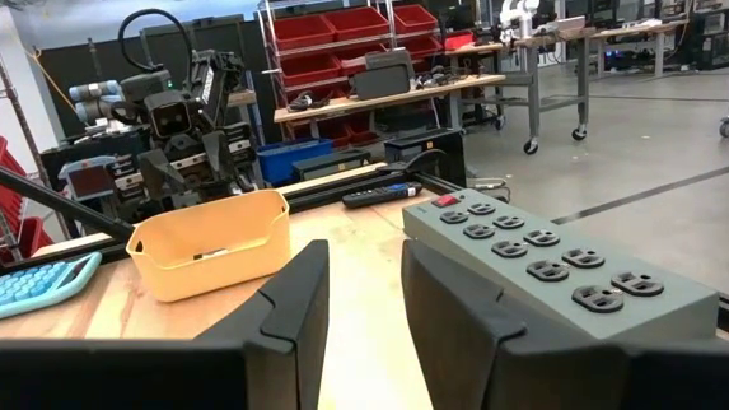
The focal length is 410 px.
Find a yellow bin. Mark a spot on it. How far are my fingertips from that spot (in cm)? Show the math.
Where the fingertips would meet: at (367, 253), depth: about 10.9 cm
Yellow bin: at (237, 227), depth: about 61.5 cm
Ahead = object depth - fingertip depth = 61.5 - 10.9 = 50.6 cm
Right of the fingertips: about -14.6 cm
Down from the fingertips: about 4.8 cm
Distance = sqrt(ahead^2 + right^2 + down^2) = sqrt(50.6^2 + (-14.6)^2 + 4.8^2) = 52.9 cm
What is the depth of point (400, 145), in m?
2.490
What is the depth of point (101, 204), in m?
2.411
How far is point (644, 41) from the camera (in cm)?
494.4
